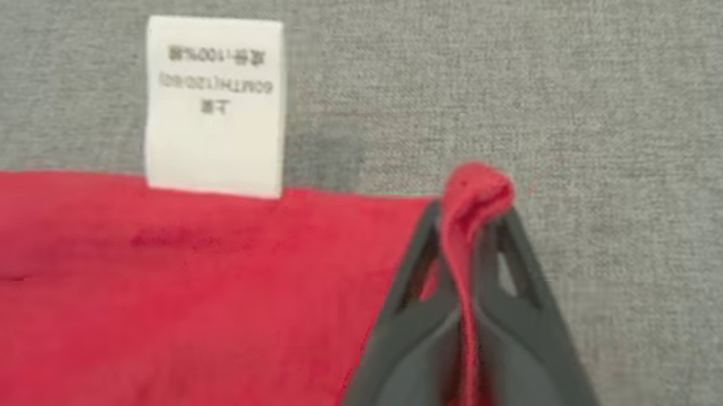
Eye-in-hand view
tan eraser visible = 0.
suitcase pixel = Suitcase not found.
